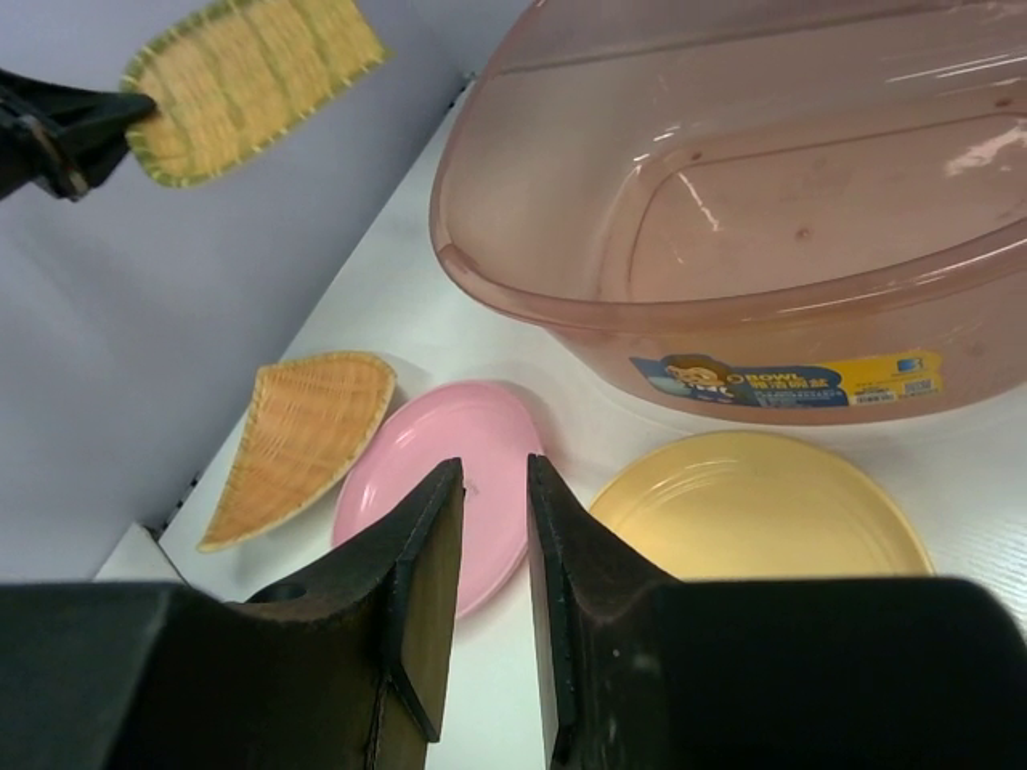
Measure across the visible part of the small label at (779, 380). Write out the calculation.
Physical size: about 13.9 cm
Endpoints: (650, 382), (941, 378)
Size in the image = sqrt((941 - 650)^2 + (382 - 378)^2) = 291 px
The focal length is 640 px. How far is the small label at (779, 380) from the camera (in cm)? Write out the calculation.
Distance from the camera = focal length * physical size / size in the image = 640 * 13.9 / 291 = 30.6 cm
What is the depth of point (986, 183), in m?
0.378
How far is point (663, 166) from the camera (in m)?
0.542
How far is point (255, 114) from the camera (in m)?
0.498
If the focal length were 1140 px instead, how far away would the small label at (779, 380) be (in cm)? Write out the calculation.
Distance from the camera = focal length * physical size / size in the image = 1140 * 13.9 / 291 = 54.5 cm
